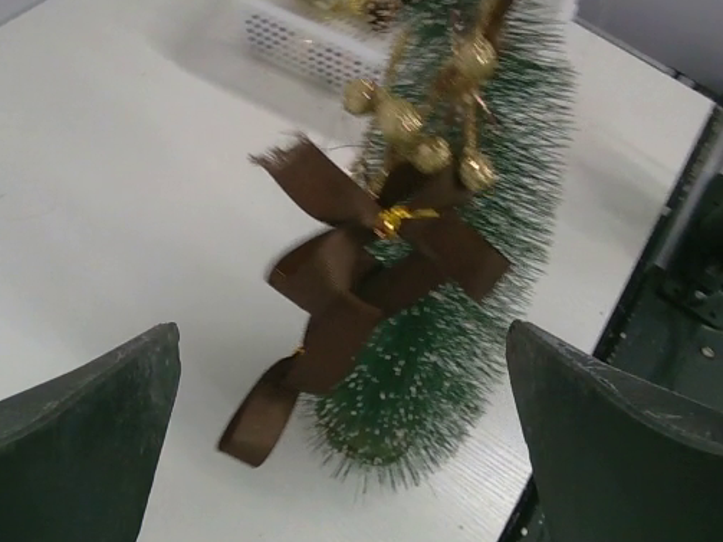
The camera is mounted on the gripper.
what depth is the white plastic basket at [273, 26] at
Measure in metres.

0.556 metres.

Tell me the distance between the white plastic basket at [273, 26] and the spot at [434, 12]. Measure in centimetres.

39.6 centimetres.

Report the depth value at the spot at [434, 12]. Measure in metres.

0.208 metres.

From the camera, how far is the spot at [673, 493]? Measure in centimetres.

7.5 centimetres.

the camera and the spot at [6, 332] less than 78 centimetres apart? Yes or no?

Yes.

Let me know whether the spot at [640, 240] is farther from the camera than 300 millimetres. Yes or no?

Yes.

